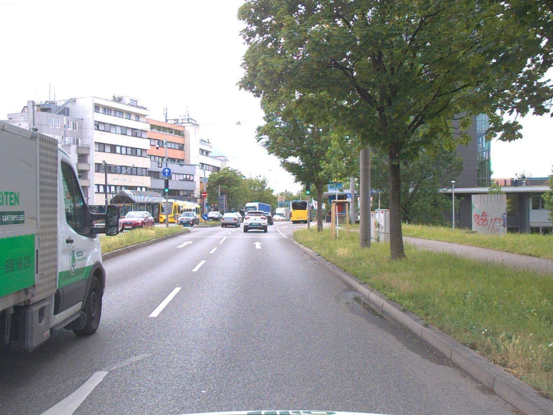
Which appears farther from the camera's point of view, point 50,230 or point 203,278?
point 203,278

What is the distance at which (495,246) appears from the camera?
770 inches

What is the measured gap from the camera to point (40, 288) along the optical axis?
4.91 metres

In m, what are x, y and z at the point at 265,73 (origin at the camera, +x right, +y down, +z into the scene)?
(-0.23, -2.61, 11.42)

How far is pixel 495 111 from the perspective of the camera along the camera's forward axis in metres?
9.06

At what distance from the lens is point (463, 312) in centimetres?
720

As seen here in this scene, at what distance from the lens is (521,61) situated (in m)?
7.20

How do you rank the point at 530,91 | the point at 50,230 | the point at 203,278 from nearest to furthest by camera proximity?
the point at 50,230, the point at 530,91, the point at 203,278

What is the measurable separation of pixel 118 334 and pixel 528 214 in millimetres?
64220

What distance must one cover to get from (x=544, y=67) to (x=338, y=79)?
6.31 m

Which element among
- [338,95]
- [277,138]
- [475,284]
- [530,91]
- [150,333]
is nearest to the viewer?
[150,333]

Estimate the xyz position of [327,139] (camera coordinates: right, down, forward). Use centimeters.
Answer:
(259, -325, 2818)

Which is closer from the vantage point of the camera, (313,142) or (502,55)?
(502,55)

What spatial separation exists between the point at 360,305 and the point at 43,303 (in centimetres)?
536

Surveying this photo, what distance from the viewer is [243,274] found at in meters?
13.4

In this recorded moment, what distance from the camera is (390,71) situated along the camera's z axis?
41.5 ft

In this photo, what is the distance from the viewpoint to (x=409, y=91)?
42.1 ft

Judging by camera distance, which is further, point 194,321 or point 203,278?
point 203,278

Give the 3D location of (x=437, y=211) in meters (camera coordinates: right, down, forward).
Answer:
(16.12, 0.36, 56.43)

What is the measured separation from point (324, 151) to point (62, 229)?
2372 centimetres

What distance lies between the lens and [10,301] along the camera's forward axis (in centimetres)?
423

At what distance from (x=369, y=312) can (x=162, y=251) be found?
12793 mm

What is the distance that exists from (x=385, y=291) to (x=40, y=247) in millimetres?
6190
